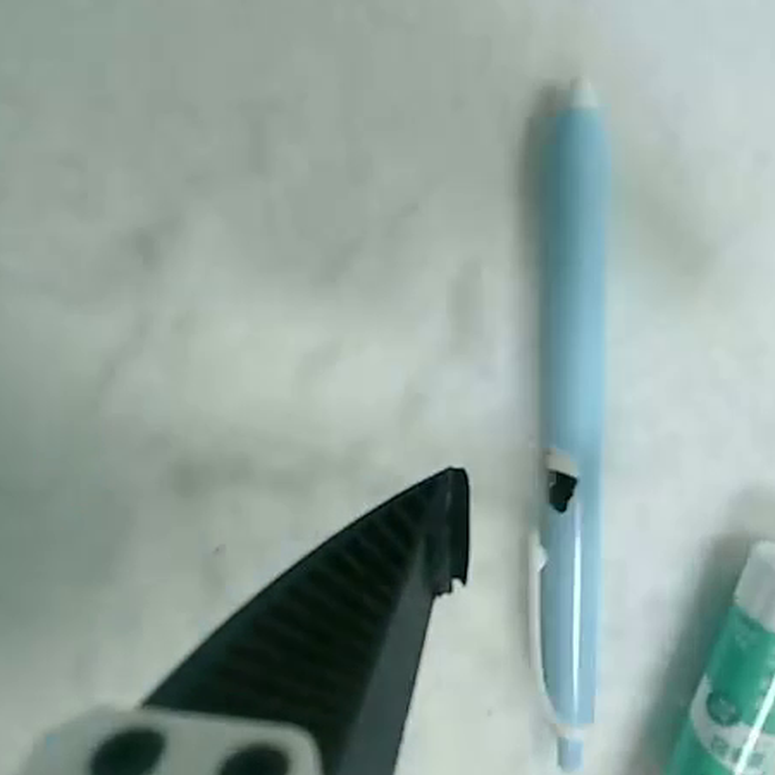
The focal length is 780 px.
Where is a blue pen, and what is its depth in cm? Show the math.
Position in the image: (572, 326)
Endpoints: (561, 768), (574, 88)
Apparent size = √((574 - 561)² + (768 - 88)²) = 680 px
Physical size ≈ 16.5 cm
Distance from the camera = focal length · physical size / apparent size = 780 · 16.5 / 680 = 18.9 cm
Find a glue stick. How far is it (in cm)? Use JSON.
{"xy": [755, 677], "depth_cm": 17.9}
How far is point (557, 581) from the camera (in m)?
0.185
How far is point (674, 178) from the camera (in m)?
0.171
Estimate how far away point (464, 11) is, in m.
0.162
